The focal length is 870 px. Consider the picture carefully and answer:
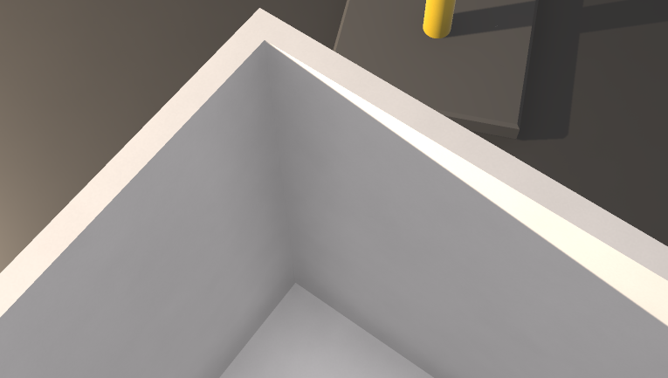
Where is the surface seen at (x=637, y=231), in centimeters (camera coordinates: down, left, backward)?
(1.3, -9.0, -25.9)

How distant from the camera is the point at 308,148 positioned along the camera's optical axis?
338 mm

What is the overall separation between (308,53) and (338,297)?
0.640ft

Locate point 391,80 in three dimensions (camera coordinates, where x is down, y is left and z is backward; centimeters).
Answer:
(-6.6, -3.5, -53.3)

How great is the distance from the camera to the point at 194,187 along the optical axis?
0.31 metres

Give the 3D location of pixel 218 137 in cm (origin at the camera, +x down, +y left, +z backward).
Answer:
(-1.8, 4.0, -30.4)

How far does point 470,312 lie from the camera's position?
0.36 m

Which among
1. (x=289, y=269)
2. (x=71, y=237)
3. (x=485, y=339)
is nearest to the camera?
(x=71, y=237)

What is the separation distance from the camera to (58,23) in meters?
0.57

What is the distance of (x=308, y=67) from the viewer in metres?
0.29

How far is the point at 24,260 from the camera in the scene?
0.841 feet

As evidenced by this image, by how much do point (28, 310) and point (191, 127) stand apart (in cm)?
7.5

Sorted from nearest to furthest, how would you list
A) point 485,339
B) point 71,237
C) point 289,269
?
point 71,237 < point 485,339 < point 289,269

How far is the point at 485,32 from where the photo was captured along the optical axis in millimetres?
550

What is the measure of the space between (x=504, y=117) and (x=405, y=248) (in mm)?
195

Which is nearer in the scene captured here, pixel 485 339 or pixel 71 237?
pixel 71 237

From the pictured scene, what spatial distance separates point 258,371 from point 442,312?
0.13 meters

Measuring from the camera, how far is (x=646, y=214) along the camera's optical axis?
19.92 inches

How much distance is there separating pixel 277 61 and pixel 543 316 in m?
0.13

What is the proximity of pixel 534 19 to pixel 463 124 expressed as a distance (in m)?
0.09

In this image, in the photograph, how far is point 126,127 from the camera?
0.54 metres

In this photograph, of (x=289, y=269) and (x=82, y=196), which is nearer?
(x=82, y=196)

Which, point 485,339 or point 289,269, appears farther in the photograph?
point 289,269
